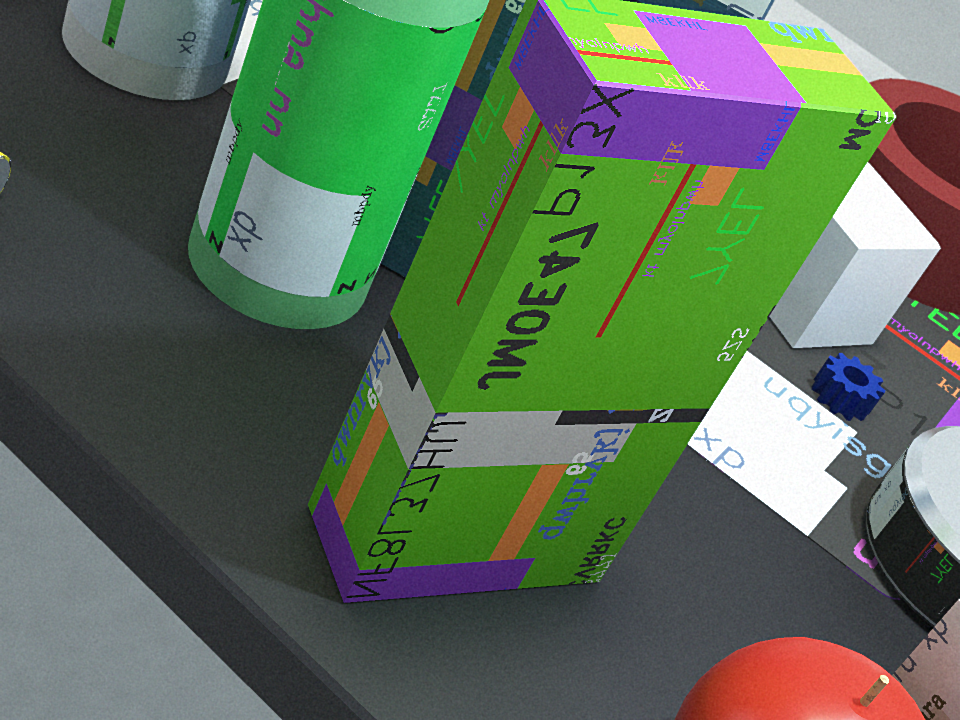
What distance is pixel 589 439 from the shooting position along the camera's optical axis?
42.9cm

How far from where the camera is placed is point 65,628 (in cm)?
141.4

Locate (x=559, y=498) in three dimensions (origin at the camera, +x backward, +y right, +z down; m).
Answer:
(-0.445, 0.023, 0.040)

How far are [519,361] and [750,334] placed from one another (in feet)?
0.23

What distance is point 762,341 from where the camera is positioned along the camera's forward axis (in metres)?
0.62

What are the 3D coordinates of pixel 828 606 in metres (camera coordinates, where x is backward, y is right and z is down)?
(-0.519, 0.116, 0.082)

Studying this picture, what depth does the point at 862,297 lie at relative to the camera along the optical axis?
0.61 m

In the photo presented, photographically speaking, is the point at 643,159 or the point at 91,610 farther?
the point at 91,610

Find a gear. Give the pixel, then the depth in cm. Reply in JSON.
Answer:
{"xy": [848, 387], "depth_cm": 59.4}

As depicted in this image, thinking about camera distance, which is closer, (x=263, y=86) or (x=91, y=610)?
(x=263, y=86)

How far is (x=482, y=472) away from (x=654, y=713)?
0.10 metres

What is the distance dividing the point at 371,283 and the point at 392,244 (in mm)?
24

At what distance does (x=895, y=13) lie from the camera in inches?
127.07

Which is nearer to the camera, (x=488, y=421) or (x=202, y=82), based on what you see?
(x=488, y=421)

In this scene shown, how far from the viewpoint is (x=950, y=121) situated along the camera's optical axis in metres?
0.73

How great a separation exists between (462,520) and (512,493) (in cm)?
1.6

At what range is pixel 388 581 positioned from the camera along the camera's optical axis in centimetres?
44.4

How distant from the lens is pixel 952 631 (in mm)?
429
